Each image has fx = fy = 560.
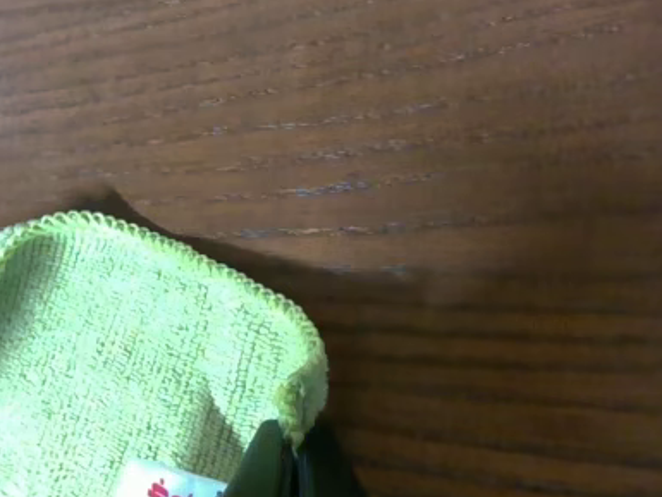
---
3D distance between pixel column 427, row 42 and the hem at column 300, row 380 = 7.1cm.
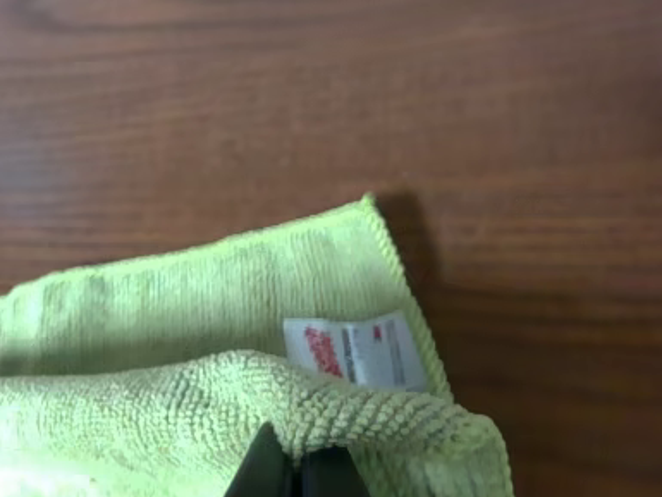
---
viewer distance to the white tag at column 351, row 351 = 14.6cm.
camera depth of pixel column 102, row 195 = 21.0cm.
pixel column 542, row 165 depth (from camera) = 16.6cm.
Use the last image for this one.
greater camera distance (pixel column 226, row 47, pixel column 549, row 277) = Pixel column 226, row 47.
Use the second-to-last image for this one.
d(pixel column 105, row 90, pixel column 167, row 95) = 1.9cm.
